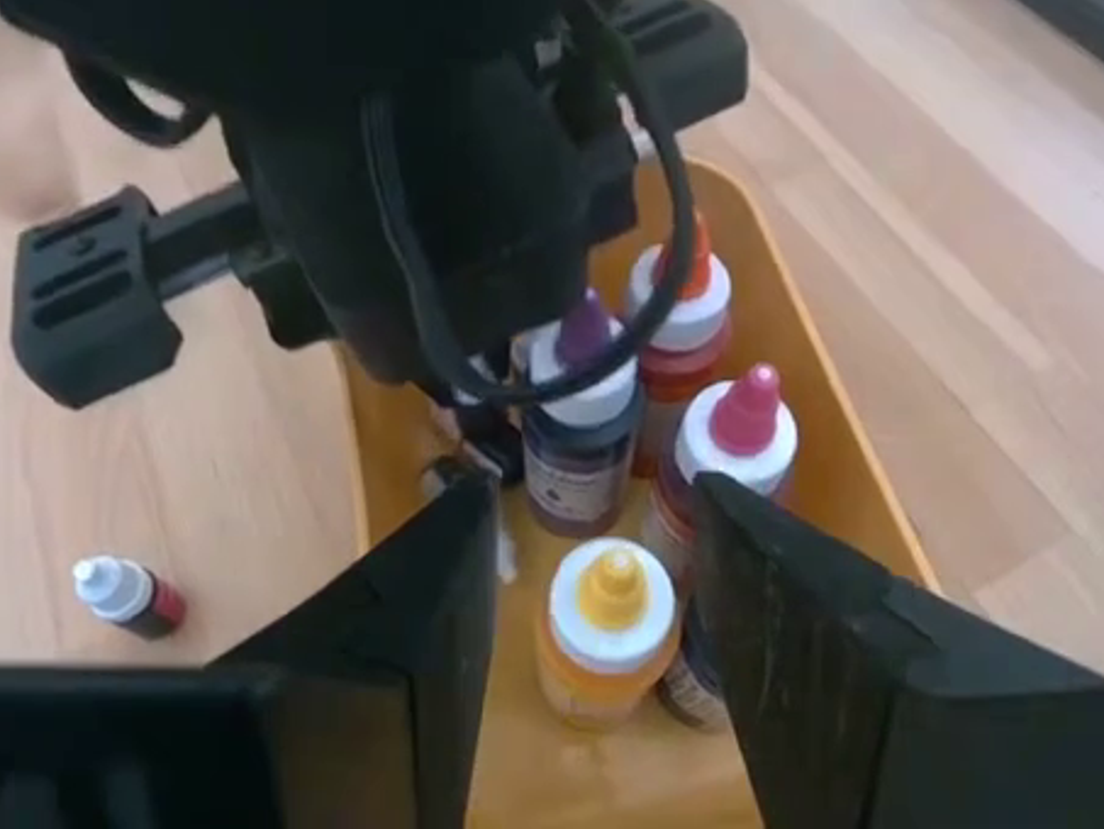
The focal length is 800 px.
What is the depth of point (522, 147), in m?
0.12
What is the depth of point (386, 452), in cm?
27.2
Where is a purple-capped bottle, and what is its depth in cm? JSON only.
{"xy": [578, 427], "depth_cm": 21.0}
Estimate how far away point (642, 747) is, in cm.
24.3
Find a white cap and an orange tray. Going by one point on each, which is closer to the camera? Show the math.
White cap: pixel (605, 649), depth ≈ 16.8 cm
Orange tray: pixel (644, 776), depth ≈ 23.9 cm
Comparison: 16.8 < 23.9
Answer: white cap
